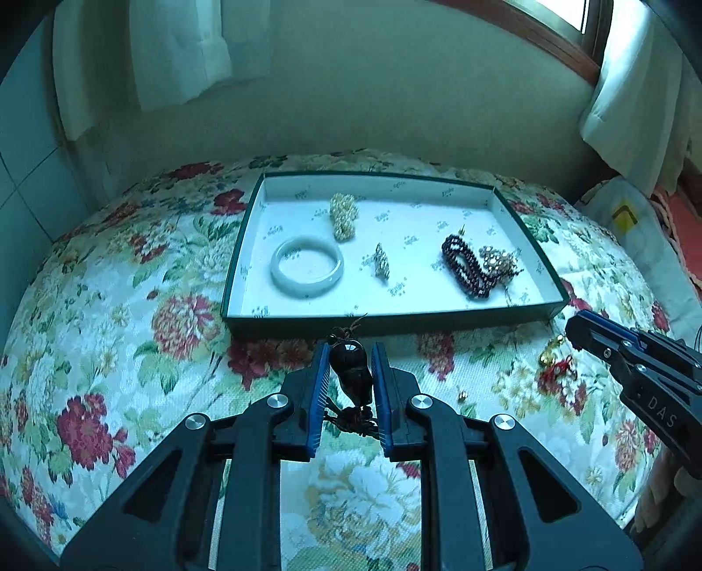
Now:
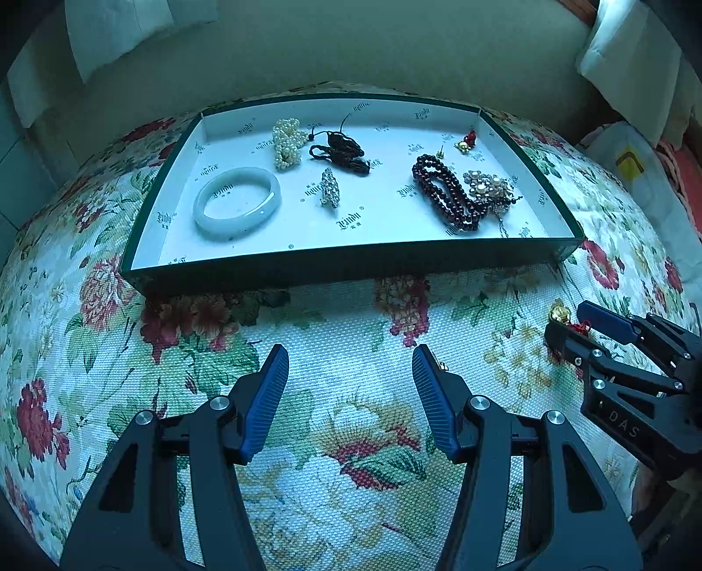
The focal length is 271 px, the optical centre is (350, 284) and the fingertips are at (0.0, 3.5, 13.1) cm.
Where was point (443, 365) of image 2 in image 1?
[463, 394]
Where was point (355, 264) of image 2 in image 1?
[403, 324]
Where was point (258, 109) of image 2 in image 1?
[313, 178]
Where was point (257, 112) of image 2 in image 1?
[312, 181]
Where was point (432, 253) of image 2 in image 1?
[458, 317]
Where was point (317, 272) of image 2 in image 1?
[380, 328]
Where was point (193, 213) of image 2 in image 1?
[269, 269]
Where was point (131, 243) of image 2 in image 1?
[226, 292]
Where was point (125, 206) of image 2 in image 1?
[193, 248]
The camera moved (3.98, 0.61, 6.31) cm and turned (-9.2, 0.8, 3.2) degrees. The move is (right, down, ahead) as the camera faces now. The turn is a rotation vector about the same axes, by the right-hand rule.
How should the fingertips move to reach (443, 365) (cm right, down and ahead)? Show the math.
Same point in image 1: (463, 394)
Lens distortion: too large to triangulate
Depth ≈ 13.8 cm
Right of the camera ≈ 5.1 cm
Down from the camera ≈ 4.5 cm
From the fingertips = (right, down, depth) − fingertips = (5.1, 4.5, 13.8) − (0.0, 3.5, 13.1) = (5.1, 1.0, 0.7) cm
Between the fingers? no
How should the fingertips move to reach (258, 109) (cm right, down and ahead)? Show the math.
Same point in image 1: (313, 178)
Lens distortion: too large to triangulate
Depth ≈ 23.2 cm
Right of the camera ≈ -9.7 cm
Down from the camera ≈ -18.5 cm
From the fingertips = (right, down, depth) − fingertips = (-9.7, -18.5, 23.2) − (0.0, 3.5, 13.1) = (-9.7, -22.0, 10.1) cm
Between the fingers? no
